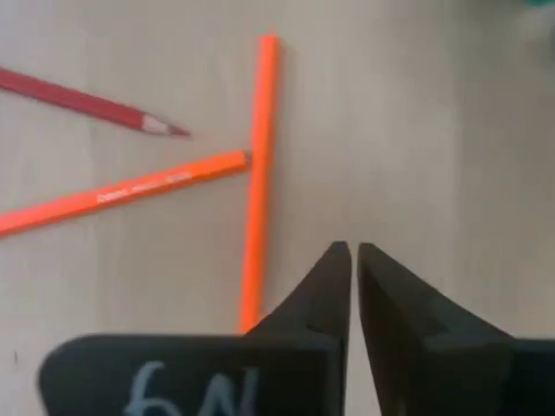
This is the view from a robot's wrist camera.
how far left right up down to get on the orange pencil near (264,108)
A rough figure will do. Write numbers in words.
Left: three centimetres and up: four centimetres
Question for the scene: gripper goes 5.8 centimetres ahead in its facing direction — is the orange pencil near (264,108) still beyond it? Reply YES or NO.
NO
